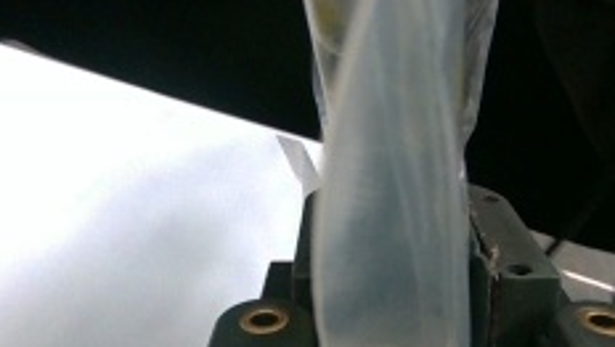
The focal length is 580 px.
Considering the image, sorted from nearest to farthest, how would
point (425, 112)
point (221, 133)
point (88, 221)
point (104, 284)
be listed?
1. point (425, 112)
2. point (104, 284)
3. point (88, 221)
4. point (221, 133)

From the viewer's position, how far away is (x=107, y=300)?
1.050 ft

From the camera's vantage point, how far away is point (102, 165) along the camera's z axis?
41.8 cm

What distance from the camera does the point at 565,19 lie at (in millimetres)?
341

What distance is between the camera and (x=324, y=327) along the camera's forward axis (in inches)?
3.00

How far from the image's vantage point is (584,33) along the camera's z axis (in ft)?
1.11

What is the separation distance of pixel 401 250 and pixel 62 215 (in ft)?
1.12

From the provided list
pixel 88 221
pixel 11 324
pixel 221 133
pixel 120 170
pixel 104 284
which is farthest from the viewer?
pixel 221 133

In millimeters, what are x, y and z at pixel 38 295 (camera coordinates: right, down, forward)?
(-143, 66, 313)

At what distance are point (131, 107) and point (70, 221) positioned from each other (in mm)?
152

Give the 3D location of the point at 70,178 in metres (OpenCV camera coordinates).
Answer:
(-0.159, 0.004, 0.400)

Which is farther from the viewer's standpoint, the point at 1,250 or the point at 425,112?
the point at 1,250

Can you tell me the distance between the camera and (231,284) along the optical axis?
348mm

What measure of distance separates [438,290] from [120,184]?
1.196ft

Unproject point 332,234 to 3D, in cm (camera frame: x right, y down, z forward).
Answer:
(0.3, 0.8, 7.3)

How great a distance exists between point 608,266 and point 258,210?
4.543 feet

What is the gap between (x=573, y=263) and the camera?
1471 millimetres

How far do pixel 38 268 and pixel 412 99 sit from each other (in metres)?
0.32

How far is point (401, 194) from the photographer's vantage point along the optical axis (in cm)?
6.9

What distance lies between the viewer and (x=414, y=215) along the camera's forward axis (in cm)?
6.9

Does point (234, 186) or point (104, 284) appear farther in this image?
point (234, 186)
